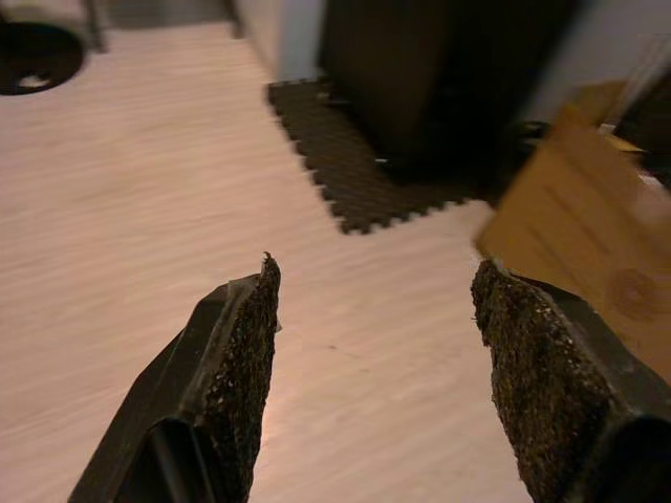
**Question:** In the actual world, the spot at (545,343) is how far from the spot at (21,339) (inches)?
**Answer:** 37.2

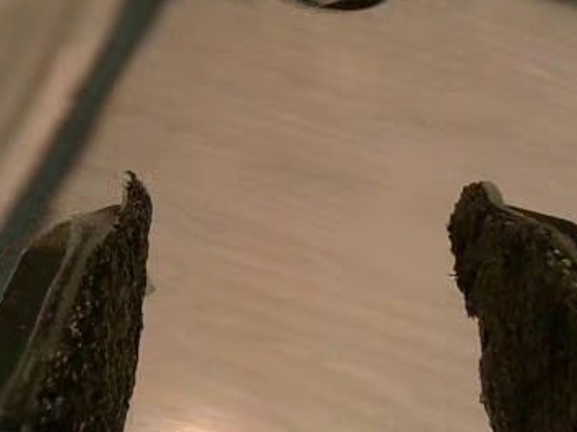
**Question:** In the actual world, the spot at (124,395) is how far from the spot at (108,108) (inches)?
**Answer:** 38.1

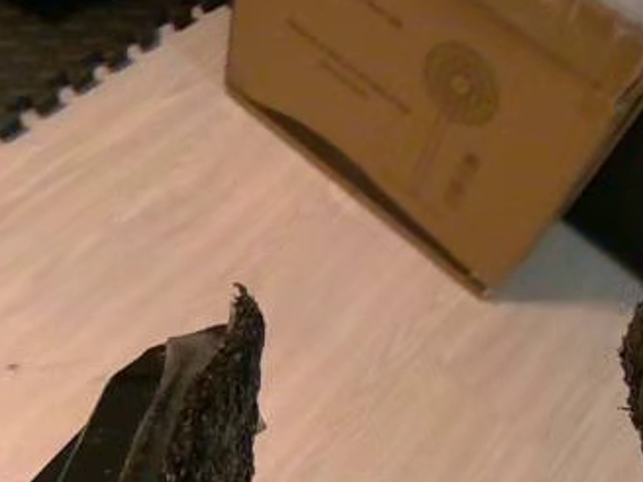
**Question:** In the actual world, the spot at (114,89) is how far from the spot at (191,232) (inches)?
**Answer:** 8.4

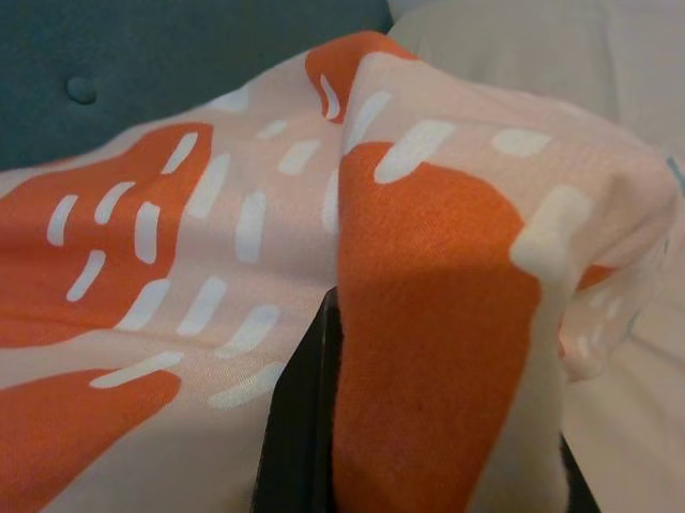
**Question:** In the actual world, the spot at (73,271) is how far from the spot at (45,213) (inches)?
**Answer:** 0.8

